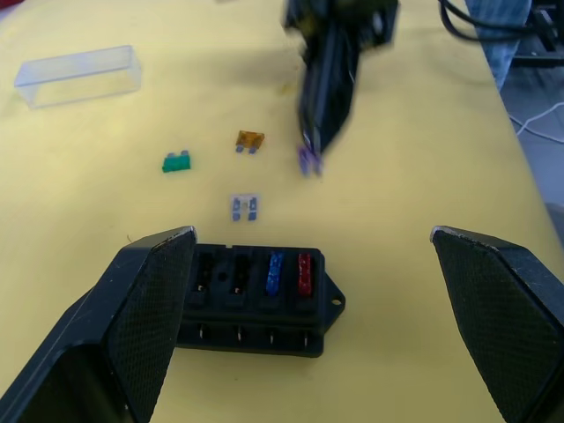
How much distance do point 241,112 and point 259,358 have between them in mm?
186

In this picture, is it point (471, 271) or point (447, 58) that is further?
point (447, 58)

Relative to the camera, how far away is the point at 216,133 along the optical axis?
0.264 meters

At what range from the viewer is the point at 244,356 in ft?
0.539

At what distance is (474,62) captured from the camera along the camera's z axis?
295 millimetres

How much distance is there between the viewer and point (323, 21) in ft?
0.660

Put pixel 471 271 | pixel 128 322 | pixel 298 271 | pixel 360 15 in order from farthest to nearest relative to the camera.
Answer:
pixel 360 15, pixel 298 271, pixel 471 271, pixel 128 322

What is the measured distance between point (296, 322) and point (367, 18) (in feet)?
0.566

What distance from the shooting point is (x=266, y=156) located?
9.60 inches

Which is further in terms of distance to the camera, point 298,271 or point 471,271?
point 298,271

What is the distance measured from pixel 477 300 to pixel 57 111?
0.339 m

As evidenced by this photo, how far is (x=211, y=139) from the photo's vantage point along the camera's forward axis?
0.261 m

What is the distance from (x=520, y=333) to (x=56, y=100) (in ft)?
1.195

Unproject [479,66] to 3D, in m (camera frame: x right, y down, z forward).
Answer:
(0.166, -0.116, 0.291)

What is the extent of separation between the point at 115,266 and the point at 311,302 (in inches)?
3.67

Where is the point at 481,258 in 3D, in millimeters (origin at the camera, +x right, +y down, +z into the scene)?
(45, 12, 78)

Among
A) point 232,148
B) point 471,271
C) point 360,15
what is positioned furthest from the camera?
point 232,148

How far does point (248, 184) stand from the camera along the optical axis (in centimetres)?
23.0

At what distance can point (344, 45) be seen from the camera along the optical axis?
206 millimetres

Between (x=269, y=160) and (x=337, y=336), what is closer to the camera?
(x=337, y=336)

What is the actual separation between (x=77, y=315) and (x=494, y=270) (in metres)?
0.082

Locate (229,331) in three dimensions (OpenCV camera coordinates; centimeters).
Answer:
(-2.4, 5.7, 15.7)

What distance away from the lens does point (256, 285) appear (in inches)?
6.06
